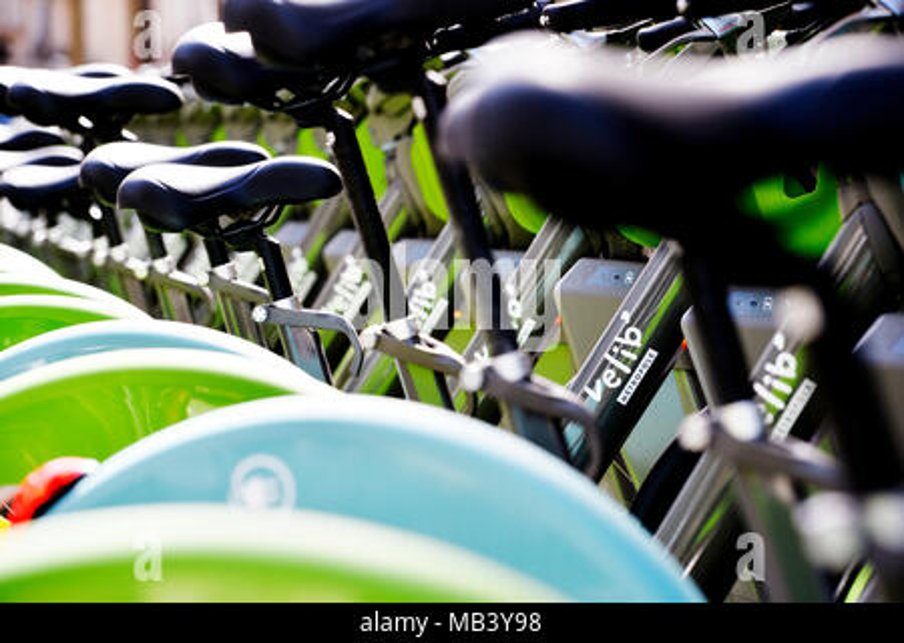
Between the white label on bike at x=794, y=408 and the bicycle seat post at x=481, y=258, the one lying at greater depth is the white label on bike.
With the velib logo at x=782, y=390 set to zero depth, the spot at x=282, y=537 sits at -2.1 feet.
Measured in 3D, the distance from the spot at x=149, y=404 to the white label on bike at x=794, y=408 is 2.0 feet.
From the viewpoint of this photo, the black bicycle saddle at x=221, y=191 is 7.1 feet away.
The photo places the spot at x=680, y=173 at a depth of 4.2 feet.
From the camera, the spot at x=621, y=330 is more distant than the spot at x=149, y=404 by 1.5 feet.
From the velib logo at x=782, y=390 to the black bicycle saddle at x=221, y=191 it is 2.0 feet.
